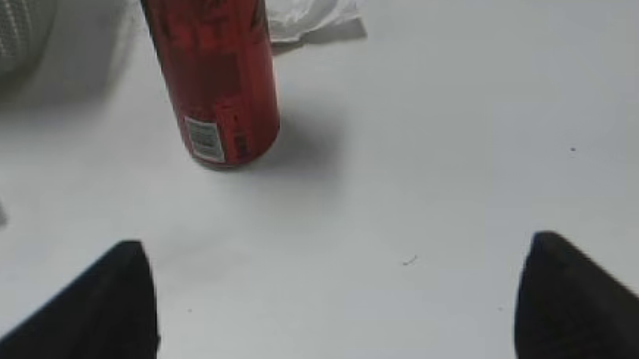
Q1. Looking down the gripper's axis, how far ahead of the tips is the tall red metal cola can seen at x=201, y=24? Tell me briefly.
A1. 0.209 metres forward.

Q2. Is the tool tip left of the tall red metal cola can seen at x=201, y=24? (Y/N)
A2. N

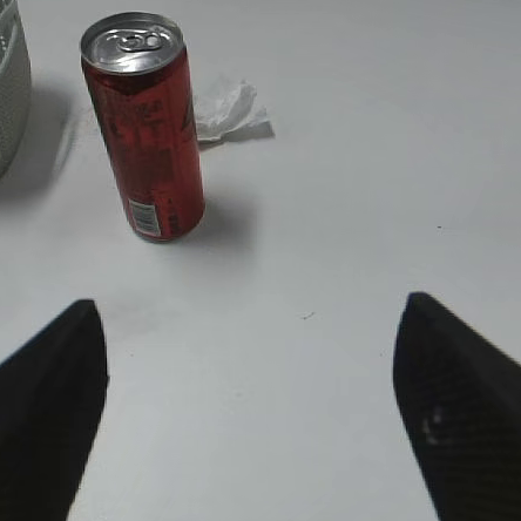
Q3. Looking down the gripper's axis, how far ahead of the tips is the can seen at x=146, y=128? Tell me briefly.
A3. 0.210 metres forward.

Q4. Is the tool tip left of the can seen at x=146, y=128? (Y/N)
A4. N

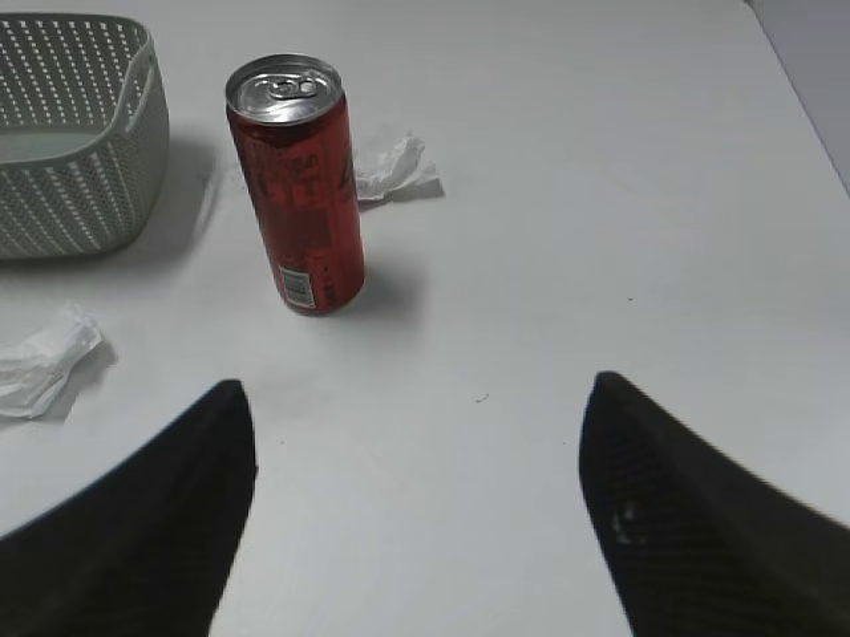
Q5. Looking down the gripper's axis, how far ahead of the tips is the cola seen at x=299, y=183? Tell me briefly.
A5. 0.209 metres forward.

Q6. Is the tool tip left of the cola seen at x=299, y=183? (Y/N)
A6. N

